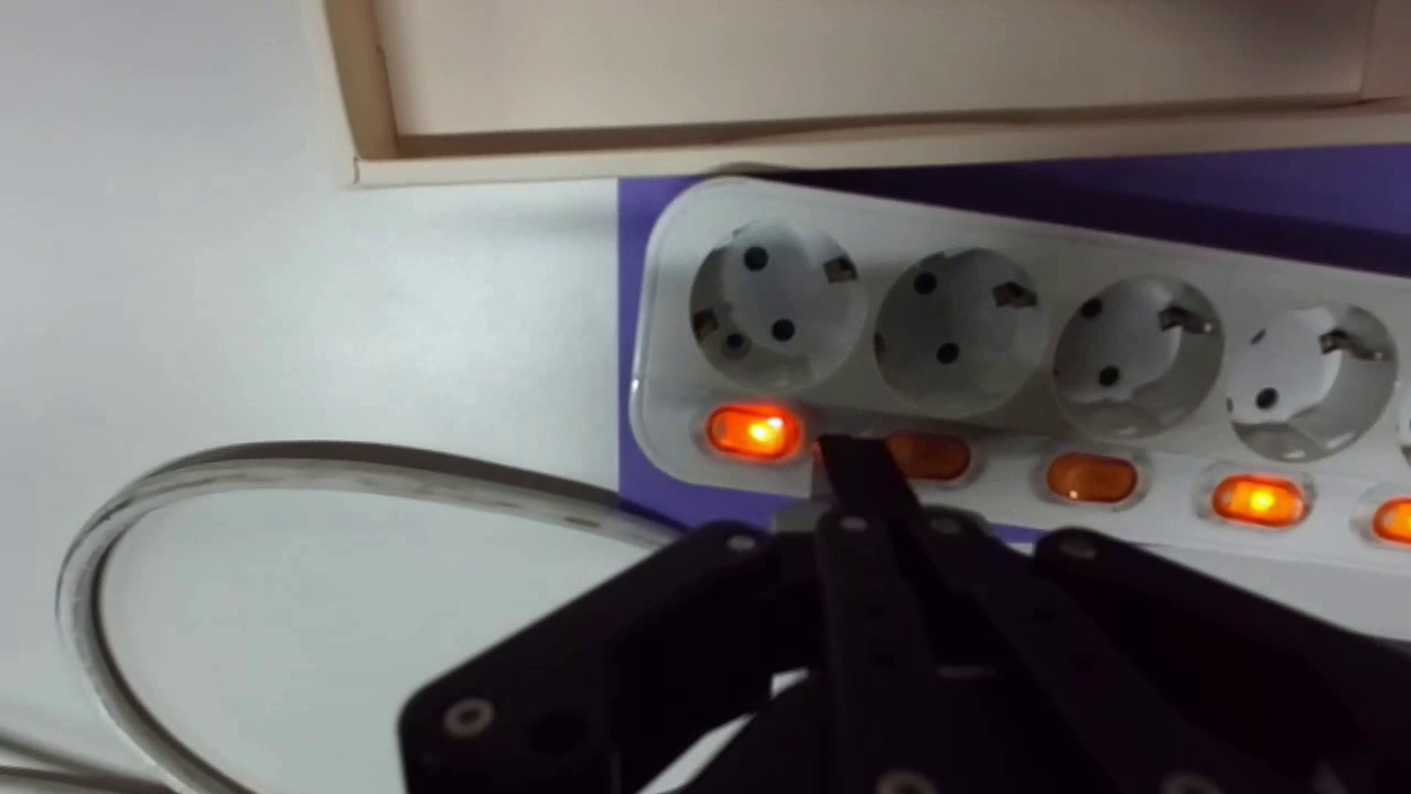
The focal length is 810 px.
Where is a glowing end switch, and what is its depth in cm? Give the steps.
Location: (754, 430)
Endpoints: (704, 433), (805, 433)
Size in pixels = 805 - 704 = 101 px
True size ~ 2.4 cm
Depth = focal length * true size / size in pixels = 810 * 2.4 / 101 = 19.2 cm
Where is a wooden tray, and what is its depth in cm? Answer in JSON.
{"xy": [496, 170], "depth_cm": 19.5}
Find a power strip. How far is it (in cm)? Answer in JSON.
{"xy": [1032, 409], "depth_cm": 19.1}
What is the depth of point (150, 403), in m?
0.224
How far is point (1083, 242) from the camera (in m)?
0.178
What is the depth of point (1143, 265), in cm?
17.9
